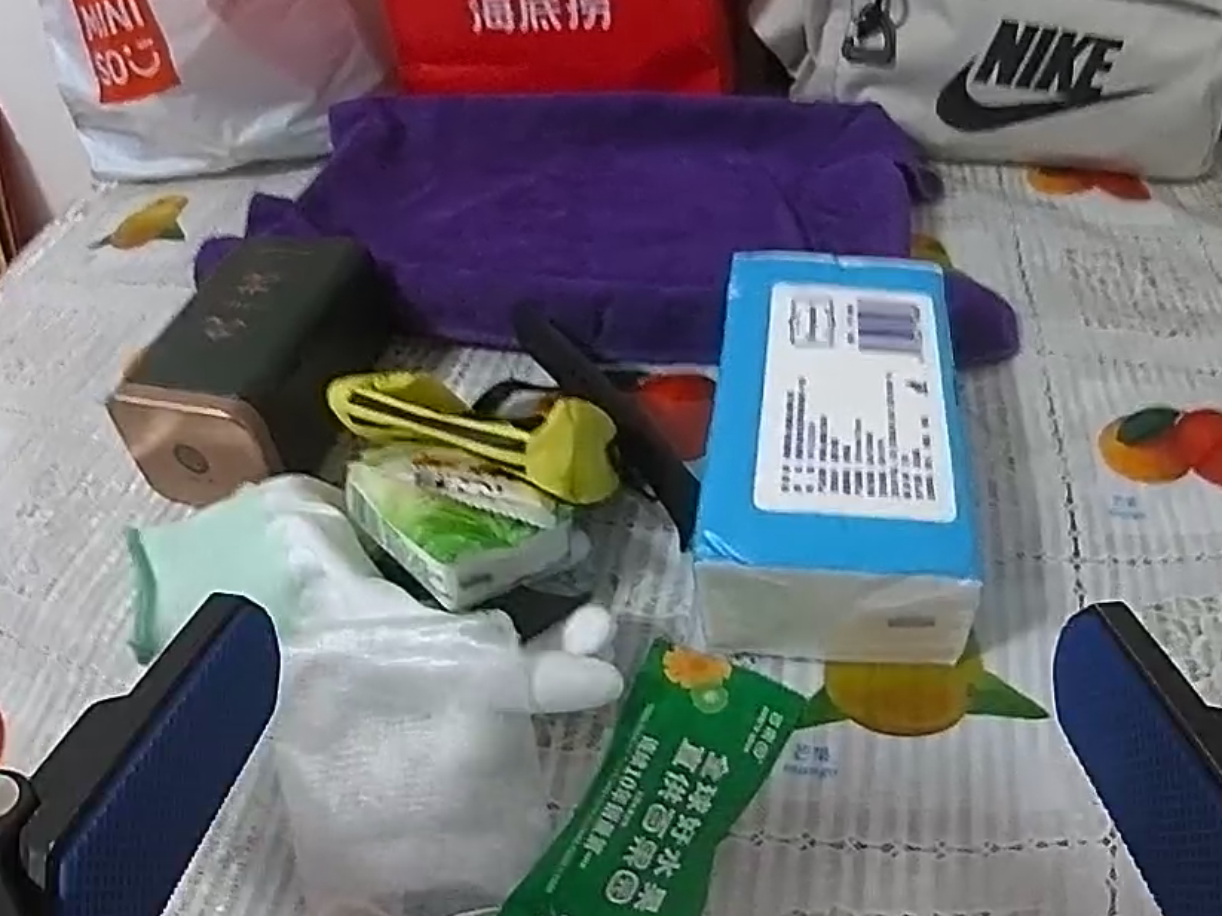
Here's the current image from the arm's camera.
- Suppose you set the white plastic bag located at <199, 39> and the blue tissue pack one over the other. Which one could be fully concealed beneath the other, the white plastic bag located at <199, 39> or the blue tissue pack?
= the blue tissue pack
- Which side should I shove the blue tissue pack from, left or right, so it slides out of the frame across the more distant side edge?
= right
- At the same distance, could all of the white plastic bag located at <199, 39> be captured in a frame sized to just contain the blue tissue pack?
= no
